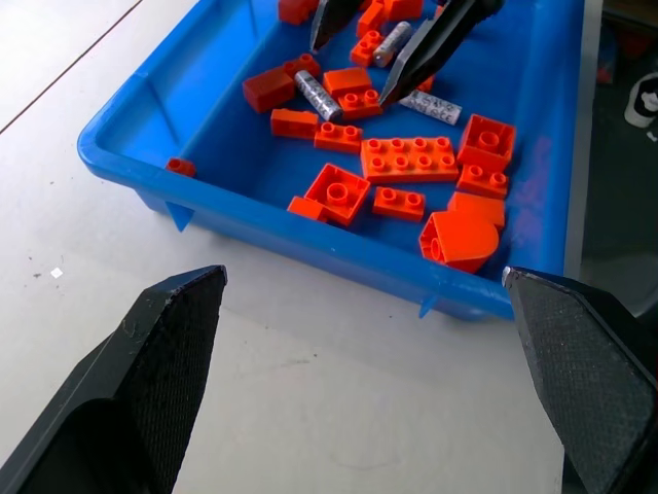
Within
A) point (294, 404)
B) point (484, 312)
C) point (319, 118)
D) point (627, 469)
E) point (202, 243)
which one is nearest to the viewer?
point (627, 469)

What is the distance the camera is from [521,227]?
0.695 ft

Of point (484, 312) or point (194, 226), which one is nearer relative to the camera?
point (484, 312)

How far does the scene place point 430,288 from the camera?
0.15 metres

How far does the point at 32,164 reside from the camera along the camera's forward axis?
24.8cm

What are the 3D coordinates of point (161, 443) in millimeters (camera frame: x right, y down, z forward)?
(-27, 32, 66)

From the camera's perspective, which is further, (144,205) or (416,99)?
(416,99)

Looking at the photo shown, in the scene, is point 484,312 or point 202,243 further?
point 202,243

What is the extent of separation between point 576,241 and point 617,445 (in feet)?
0.66

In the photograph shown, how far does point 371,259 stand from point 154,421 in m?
0.10

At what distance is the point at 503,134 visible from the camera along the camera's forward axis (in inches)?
10.10

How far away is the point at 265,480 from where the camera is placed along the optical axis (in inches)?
7.23

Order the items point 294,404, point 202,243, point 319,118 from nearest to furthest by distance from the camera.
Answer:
point 294,404, point 202,243, point 319,118

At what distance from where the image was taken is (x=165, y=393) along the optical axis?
0.221 feet

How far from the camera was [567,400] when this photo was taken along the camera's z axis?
0.07 metres

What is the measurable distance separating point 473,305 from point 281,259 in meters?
0.12

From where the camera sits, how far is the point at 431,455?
0.630ft

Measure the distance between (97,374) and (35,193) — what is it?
9.18 inches

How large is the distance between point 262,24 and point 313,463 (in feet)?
0.96

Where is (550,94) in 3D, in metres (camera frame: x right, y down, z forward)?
(0.130, -0.090, 0.235)

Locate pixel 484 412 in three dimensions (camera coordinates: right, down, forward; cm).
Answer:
(7.8, 8.2, 20.2)

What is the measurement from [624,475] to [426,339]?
15.6 cm

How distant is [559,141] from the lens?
0.668 feet
